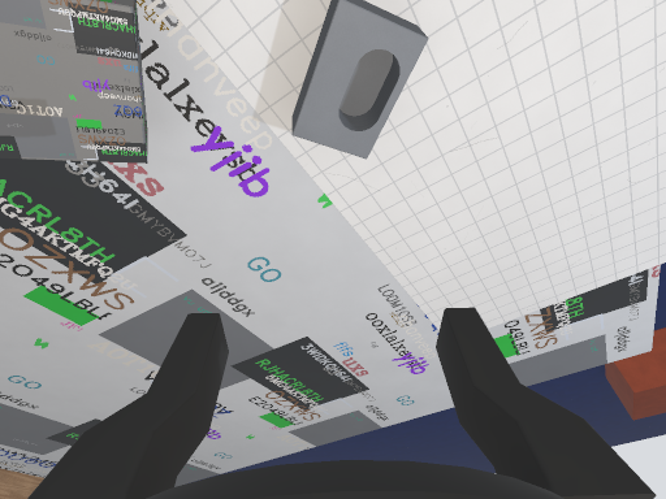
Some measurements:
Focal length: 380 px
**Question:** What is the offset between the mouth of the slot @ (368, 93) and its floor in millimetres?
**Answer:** 21

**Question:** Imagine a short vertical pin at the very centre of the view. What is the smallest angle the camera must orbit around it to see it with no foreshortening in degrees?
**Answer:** 46

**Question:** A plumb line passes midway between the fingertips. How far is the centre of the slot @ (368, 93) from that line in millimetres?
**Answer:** 32

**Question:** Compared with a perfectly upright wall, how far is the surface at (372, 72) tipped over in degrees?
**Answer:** 90

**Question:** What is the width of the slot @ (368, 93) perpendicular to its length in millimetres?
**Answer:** 25

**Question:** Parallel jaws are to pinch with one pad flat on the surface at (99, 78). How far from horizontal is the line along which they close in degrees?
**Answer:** 76

